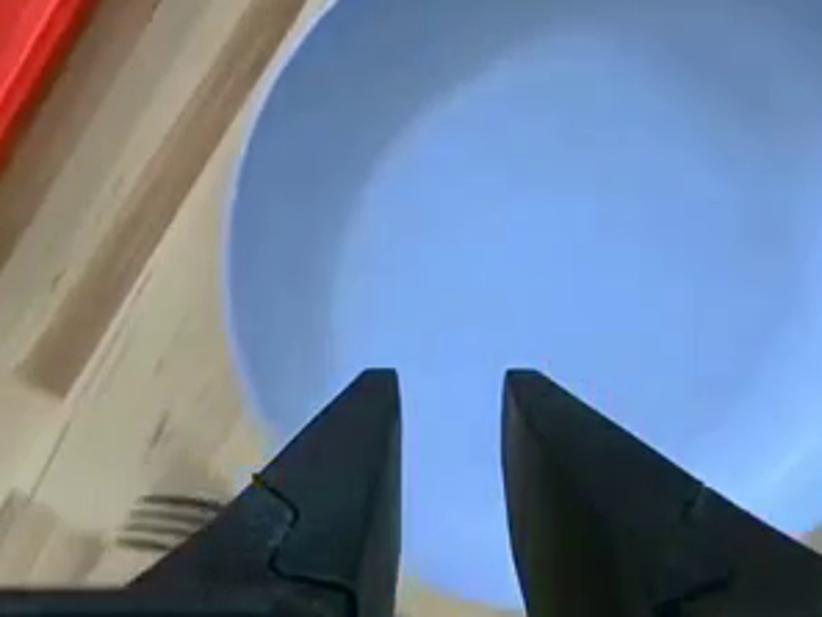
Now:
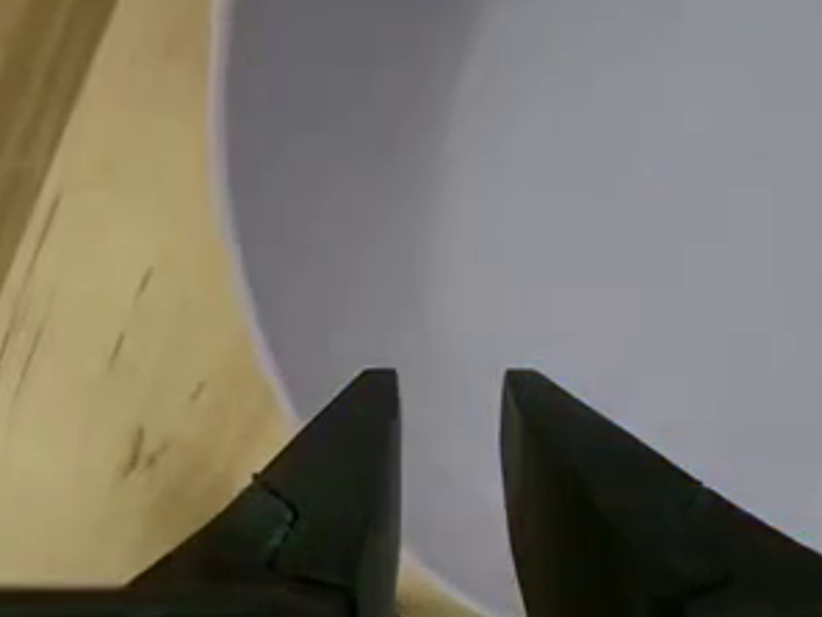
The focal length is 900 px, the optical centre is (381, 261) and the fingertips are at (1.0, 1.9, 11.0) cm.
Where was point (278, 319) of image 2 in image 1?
[251, 345]
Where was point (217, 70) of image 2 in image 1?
[235, 177]
